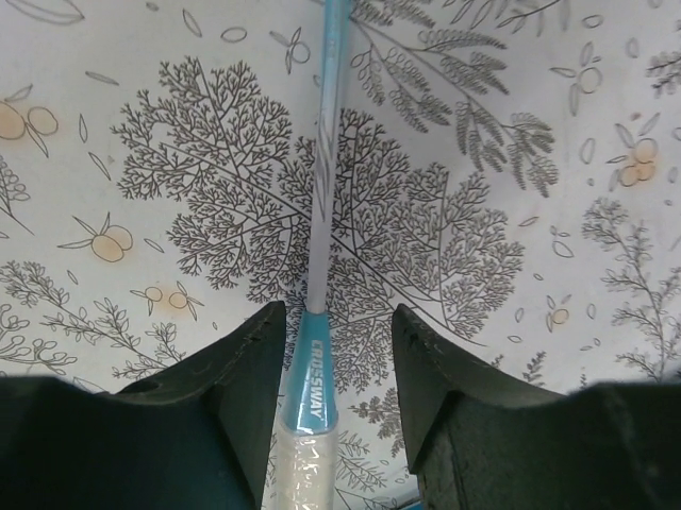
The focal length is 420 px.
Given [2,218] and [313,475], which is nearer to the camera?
[2,218]

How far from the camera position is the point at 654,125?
148 mm

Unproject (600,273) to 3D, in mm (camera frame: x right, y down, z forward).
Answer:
(108, 6, 171)

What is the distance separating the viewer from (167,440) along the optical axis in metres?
0.053

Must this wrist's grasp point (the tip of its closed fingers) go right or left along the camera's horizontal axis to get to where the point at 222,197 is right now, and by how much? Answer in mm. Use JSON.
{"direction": "left", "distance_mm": 39}

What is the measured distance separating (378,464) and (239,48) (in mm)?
189

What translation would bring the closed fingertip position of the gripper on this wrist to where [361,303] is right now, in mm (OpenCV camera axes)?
(9, -2, 15)

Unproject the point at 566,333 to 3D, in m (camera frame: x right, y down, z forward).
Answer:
(0.099, 0.033, 0.182)

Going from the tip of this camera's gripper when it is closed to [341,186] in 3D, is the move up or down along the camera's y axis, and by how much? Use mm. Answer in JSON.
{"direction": "up", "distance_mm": 45}

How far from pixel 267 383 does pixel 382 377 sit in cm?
7.7

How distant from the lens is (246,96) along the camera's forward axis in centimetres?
13.0

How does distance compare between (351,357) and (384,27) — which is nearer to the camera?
(384,27)

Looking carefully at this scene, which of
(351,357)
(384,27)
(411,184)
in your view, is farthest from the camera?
(351,357)

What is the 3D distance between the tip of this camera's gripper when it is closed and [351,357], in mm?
34

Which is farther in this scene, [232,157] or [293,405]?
[293,405]

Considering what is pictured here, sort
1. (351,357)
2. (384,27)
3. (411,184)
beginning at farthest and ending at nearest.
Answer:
(351,357)
(411,184)
(384,27)

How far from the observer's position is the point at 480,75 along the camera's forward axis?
13.5 cm

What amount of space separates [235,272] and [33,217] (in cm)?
6.9

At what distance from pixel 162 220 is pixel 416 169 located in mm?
90

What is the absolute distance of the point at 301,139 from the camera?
13.7cm

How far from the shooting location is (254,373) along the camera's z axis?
3.98 inches

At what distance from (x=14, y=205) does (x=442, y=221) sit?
147 mm

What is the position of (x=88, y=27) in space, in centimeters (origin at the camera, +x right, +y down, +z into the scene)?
(-7.3, -6.7, 11.8)

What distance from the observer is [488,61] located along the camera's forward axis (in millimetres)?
133

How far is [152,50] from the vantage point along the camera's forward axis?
0.401ft

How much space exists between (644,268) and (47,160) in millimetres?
228

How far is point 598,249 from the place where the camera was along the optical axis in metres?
0.166
